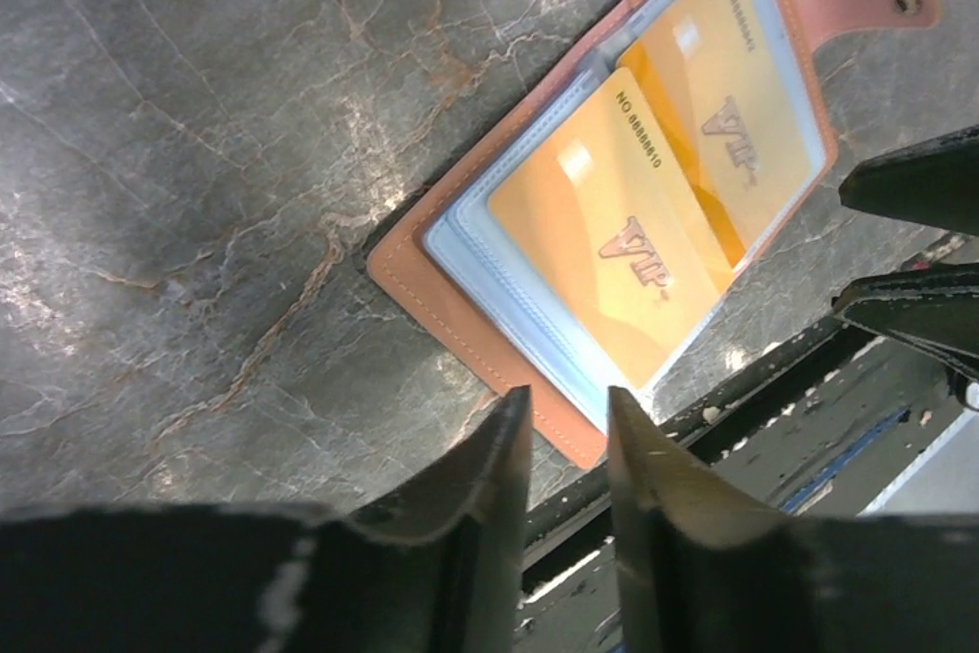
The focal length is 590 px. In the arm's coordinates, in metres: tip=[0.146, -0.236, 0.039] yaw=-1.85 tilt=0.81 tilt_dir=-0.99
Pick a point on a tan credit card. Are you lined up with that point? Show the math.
Tan credit card: pixel (601, 216)
Spot straight below the gripper: (519, 371)
Gap right in the picture ≈ 0.024 m
Gap up in the picture ≈ 0.043 m
Picture right, in the arm's axes = (cos(yaw), sin(yaw)) = (cos(-1.85), sin(-1.85)) = (-0.276, -0.961)
Picture up, in the arm's axes = (-sin(yaw), cos(yaw)) = (0.961, -0.276)
Move = gap right × picture right + gap up × picture up = 0.024 × (-0.276, -0.961) + 0.043 × (0.961, -0.276) = (0.035, -0.035) m
Goal = tip + move = (0.146, -0.236) + (0.035, -0.035) = (0.181, -0.271) m
Length of the move = √(0.035² + (-0.035)²) = 0.049 m
Lined up (within 0.02 m)? 0.049 ≥ 0.02, so no
